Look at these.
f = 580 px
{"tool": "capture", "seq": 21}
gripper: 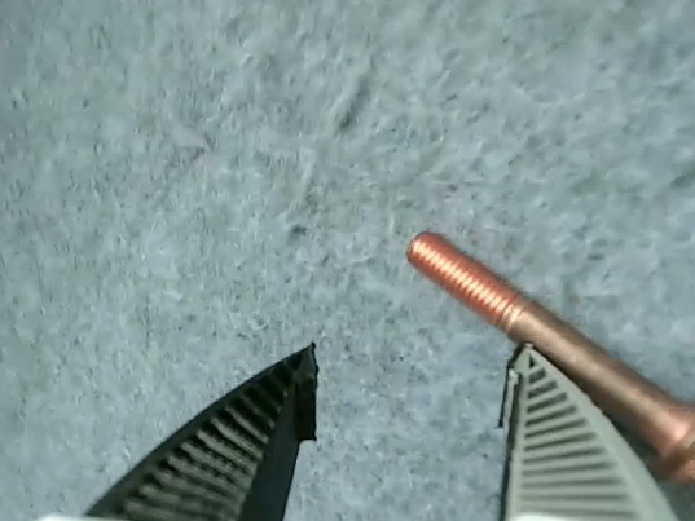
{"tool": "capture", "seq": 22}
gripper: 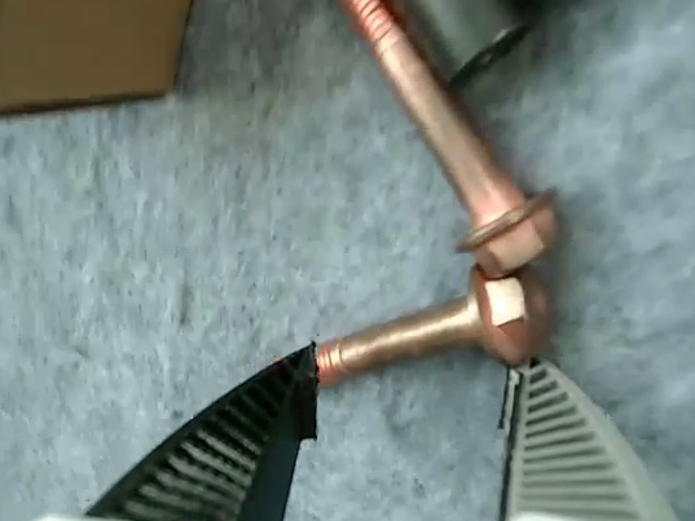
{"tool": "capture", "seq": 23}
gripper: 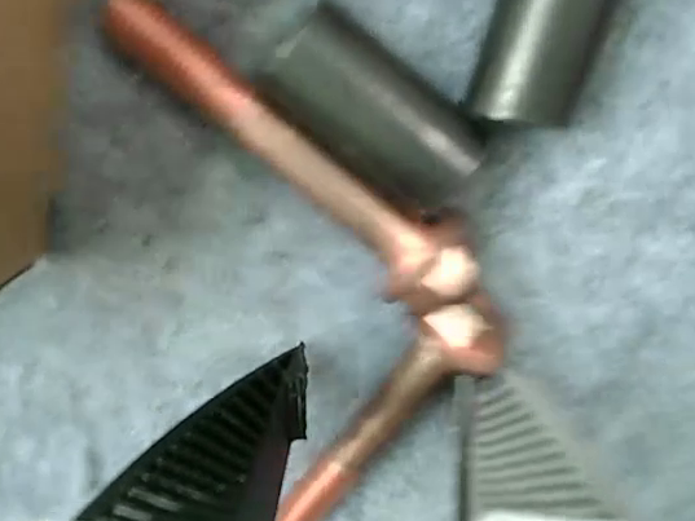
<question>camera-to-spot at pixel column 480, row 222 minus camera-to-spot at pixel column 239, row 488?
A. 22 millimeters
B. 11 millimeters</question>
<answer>A.</answer>
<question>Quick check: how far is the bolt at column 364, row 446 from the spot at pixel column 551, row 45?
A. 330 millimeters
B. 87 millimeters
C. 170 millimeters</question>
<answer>B.</answer>
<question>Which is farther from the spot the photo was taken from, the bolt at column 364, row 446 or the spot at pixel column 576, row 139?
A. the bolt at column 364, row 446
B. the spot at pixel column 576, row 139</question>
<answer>A.</answer>
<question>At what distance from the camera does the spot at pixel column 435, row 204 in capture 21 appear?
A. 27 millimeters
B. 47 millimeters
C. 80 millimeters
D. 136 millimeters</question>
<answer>D.</answer>
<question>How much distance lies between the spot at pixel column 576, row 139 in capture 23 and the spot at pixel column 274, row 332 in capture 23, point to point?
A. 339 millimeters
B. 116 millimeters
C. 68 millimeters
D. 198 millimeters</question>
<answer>C.</answer>
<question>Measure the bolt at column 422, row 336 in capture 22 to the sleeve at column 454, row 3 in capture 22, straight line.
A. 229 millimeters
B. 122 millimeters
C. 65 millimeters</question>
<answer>C.</answer>
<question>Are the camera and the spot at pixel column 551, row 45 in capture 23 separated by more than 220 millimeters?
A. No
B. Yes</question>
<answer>A.</answer>
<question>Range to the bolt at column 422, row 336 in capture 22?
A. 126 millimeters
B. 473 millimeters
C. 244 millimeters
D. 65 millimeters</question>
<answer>A.</answer>
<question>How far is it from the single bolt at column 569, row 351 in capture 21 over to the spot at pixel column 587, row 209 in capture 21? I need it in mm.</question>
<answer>29 millimeters</answer>
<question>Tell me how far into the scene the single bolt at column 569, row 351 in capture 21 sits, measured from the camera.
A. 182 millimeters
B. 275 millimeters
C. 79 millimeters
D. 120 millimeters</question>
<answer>D.</answer>
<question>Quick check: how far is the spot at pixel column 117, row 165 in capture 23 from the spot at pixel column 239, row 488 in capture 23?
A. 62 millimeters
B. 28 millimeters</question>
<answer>A.</answer>
